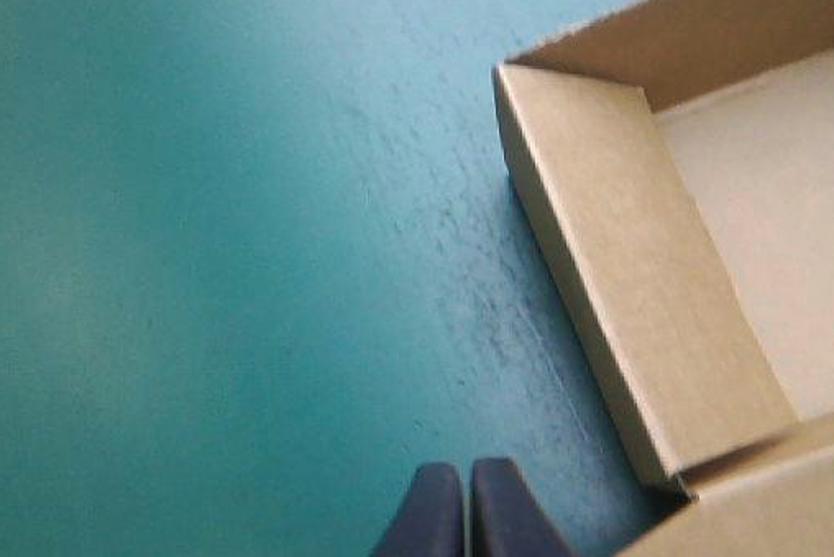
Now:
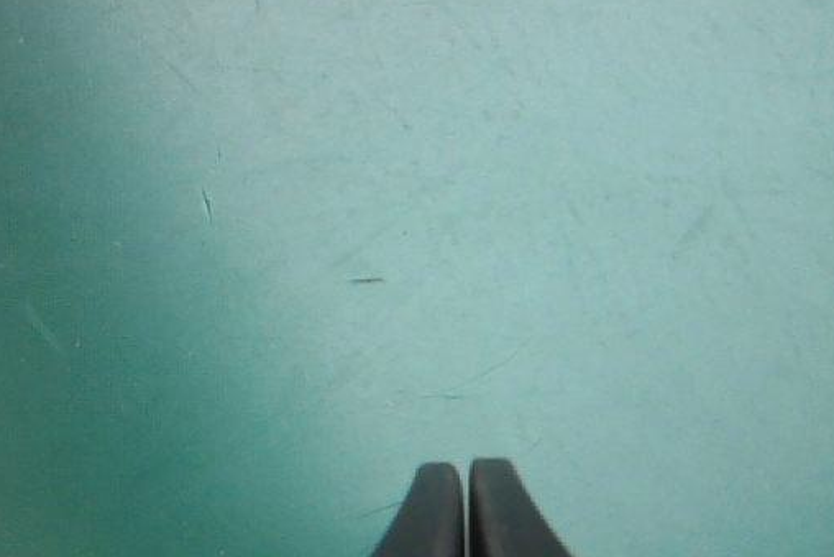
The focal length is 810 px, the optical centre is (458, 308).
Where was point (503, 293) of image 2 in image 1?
out of view
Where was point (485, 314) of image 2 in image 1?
out of view
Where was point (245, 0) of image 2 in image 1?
hidden
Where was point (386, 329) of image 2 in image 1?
out of view
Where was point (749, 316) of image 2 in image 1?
out of view
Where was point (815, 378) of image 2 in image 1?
out of view
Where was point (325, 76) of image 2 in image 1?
out of view
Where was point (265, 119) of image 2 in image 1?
out of view
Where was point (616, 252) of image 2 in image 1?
out of view
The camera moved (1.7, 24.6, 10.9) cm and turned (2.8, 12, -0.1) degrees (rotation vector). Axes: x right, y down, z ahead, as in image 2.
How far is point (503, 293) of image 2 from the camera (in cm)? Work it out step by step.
Match in image 1: out of view, so can't triangulate
Depth by eye ≈ 26.3 cm
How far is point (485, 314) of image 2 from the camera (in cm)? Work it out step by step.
Match in image 1: out of view, so can't triangulate
Depth by eye ≈ 26.0 cm
